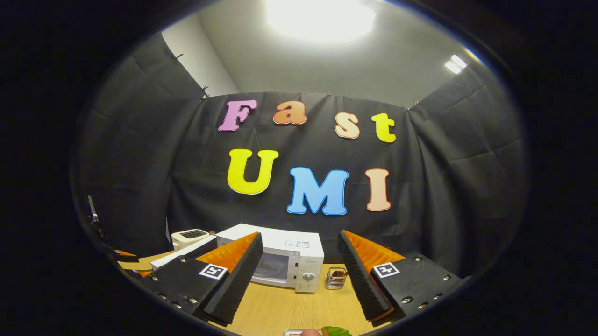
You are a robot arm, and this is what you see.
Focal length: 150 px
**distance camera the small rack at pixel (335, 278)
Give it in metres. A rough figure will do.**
0.45

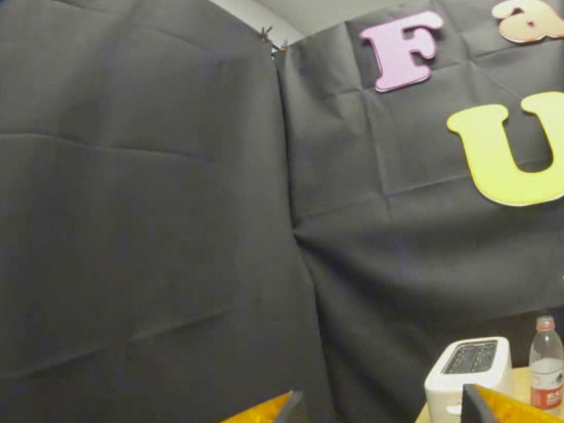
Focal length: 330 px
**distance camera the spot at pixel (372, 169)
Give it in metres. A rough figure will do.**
0.88

